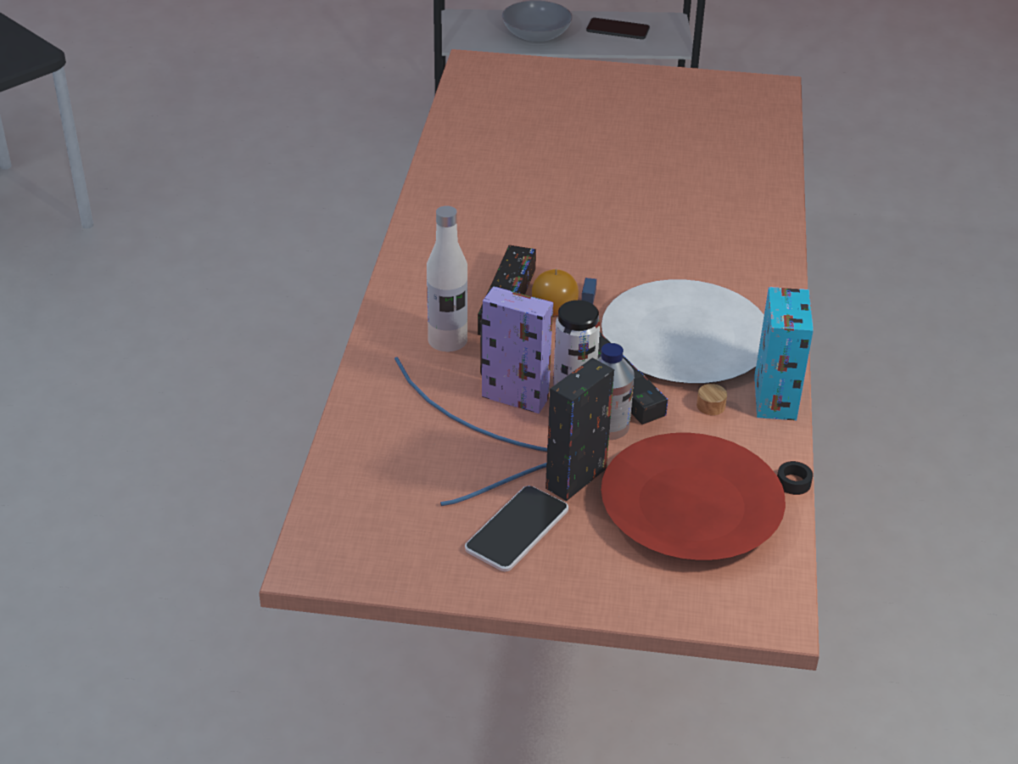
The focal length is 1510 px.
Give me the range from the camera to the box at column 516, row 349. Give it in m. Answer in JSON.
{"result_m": 2.11}
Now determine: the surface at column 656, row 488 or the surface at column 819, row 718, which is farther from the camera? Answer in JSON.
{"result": "surface at column 819, row 718"}
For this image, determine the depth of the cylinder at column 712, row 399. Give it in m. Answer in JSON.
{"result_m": 2.16}
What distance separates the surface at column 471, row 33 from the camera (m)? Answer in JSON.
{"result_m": 3.94}
